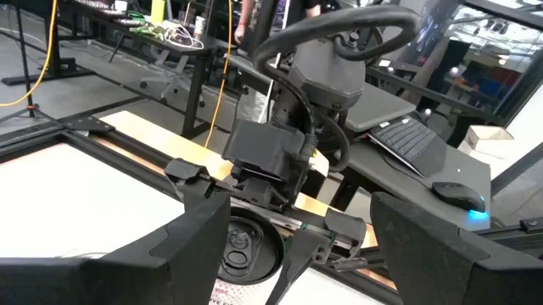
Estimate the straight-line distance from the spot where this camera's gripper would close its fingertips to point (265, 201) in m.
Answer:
0.11

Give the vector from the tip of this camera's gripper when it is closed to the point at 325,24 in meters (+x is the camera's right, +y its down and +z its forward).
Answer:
(0.013, -0.077, 0.011)

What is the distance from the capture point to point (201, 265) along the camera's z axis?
76mm

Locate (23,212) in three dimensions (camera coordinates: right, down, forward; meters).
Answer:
(-0.315, 0.072, 0.341)

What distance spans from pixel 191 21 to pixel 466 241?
2211mm

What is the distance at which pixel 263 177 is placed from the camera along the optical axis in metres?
0.23

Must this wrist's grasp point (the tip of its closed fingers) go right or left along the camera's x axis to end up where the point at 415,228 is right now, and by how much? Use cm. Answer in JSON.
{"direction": "right", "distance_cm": 3.0}

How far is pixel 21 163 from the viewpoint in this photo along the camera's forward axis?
1.332 feet

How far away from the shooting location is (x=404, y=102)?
3.375 feet

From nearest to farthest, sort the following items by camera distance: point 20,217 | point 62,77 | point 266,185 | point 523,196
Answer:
point 266,185 < point 20,217 < point 523,196 < point 62,77

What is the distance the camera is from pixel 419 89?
319.9 cm

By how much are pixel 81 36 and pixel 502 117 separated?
470.2 centimetres

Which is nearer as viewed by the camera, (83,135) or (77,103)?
(83,135)

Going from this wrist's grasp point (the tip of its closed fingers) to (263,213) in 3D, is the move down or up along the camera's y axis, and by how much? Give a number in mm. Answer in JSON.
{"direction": "down", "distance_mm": 30}

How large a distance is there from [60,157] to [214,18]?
1950 millimetres

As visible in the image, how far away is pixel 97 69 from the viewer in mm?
2772

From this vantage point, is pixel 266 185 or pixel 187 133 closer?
pixel 266 185

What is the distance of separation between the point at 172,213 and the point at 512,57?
3.64 m

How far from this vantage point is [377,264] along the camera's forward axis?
1.264 feet

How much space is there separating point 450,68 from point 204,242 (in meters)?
3.77

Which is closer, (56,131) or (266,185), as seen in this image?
(266,185)

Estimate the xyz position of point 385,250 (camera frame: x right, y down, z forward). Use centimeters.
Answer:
(3.8, 3.3, 9.4)

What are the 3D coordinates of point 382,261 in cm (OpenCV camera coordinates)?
(15.0, 14.8, 37.8)

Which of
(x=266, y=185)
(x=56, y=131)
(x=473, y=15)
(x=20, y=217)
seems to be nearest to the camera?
(x=266, y=185)

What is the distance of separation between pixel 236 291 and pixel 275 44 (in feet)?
1.01

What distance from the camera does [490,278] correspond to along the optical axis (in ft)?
0.18

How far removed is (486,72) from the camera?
2.91 meters
